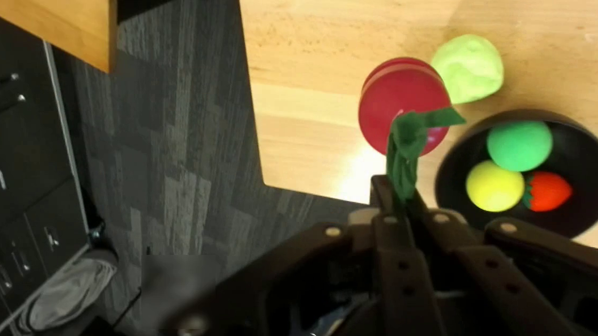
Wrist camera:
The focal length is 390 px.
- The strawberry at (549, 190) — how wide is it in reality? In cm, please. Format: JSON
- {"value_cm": 4.3}
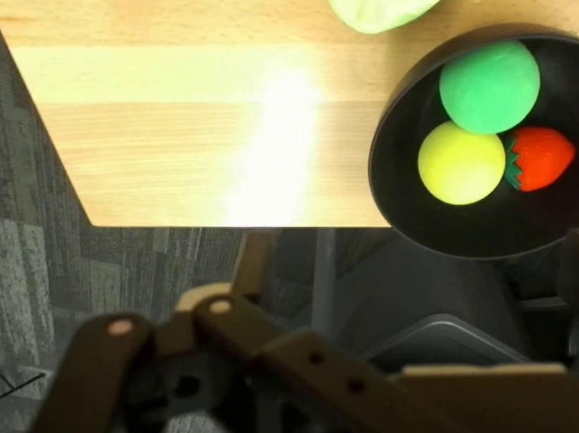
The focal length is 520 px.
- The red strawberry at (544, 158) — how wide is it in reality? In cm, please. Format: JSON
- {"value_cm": 4.1}
